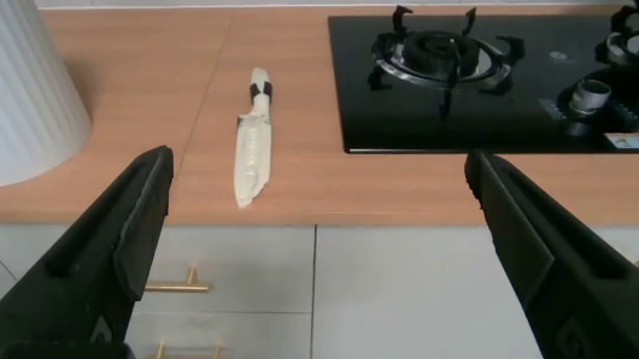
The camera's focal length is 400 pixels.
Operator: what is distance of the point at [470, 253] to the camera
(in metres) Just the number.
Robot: 0.491
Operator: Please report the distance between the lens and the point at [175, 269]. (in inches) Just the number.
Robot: 19.2
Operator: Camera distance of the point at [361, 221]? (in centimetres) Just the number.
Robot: 41.3
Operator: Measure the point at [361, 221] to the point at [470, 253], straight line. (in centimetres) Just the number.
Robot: 16.8
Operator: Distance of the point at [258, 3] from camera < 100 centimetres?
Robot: yes
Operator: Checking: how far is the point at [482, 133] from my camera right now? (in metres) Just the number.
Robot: 0.506
